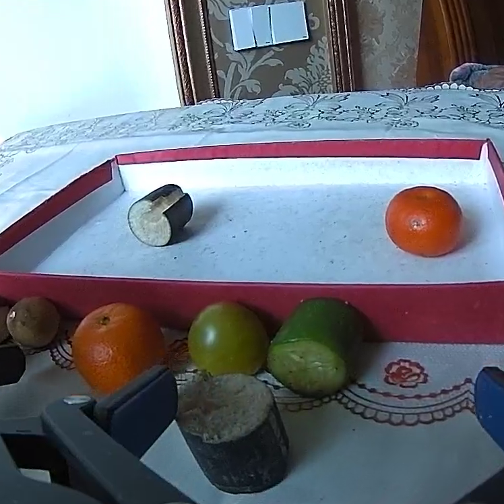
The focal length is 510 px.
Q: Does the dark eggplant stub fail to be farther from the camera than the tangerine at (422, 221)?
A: Yes.
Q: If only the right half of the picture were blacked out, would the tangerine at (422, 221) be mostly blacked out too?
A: Yes.
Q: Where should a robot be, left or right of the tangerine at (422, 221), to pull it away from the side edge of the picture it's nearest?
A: Left.
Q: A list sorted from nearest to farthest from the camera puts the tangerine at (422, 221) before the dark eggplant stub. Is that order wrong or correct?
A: Wrong.
